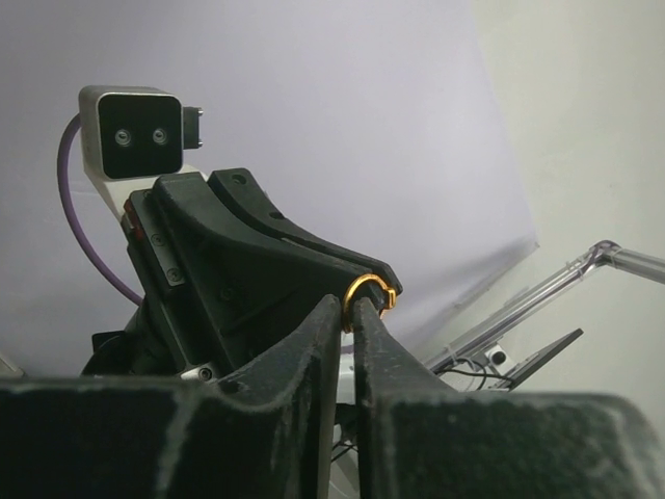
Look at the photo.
Operator: What's the distance to the surface at (x=600, y=238) from the camera position? Give it in cm. Leave out the unit.
Robot: 101.8
Operator: Which is farther from the spot the photo was taken from, the surface at (x=532, y=159) or the surface at (x=312, y=429)?
Robot: surface at (x=532, y=159)
Operator: Please tell me the depth of the surface at (x=35, y=207) as seen from the camera. Give it in cm. Leave out the unit.
Robot: 63.3
Operator: Give me the direct distance from the surface at (x=600, y=238) to the surface at (x=613, y=383). Give it in cm. Leave out the unit.
Robot: 40.3
Operator: Give the depth of the surface at (x=555, y=32) relative to the camera. Give it in cm. Leave out the unit.
Robot: 85.9
